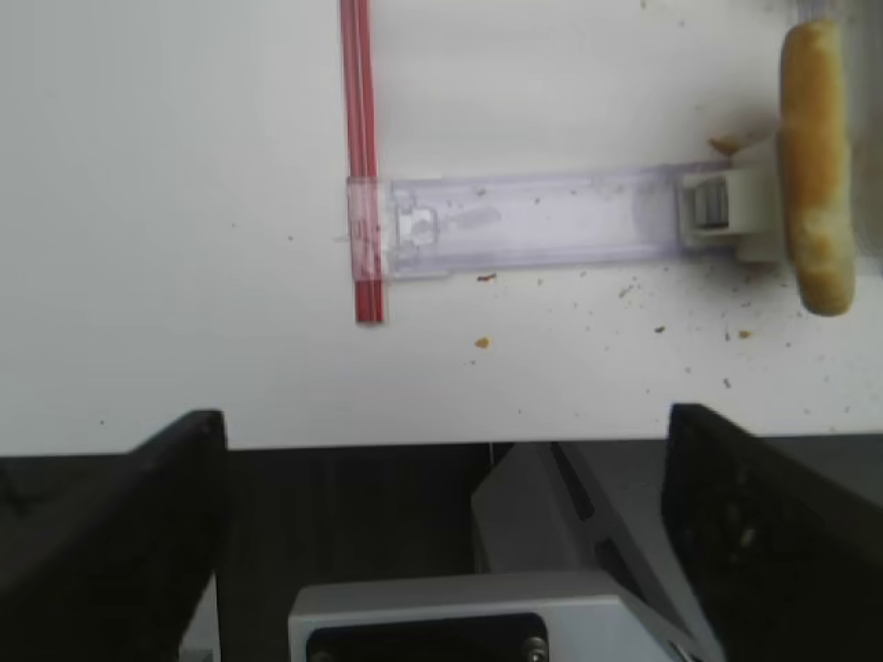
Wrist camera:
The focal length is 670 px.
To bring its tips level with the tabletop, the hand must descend 136 millimeters.
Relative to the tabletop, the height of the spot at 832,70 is 80 millimeters.
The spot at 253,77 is 0 millimeters above the tabletop.
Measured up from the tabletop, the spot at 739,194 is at 45 millimeters.
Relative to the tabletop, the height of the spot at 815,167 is 83 millimeters.
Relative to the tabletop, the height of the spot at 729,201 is 44 millimeters.
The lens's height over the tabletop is 256 millimeters.
